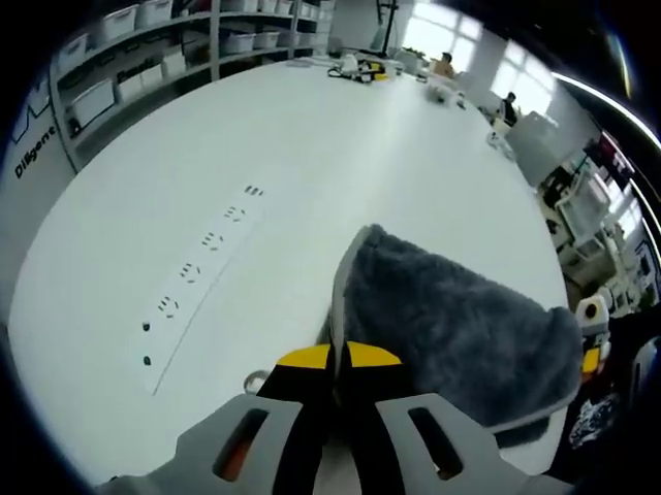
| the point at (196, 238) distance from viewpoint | 0.206 m. |
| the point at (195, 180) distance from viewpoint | 0.256 m. |
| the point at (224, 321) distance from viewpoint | 0.165 m. |
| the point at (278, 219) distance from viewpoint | 0.236 m. |
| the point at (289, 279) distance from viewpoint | 0.198 m. |
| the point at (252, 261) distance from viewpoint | 0.202 m. |
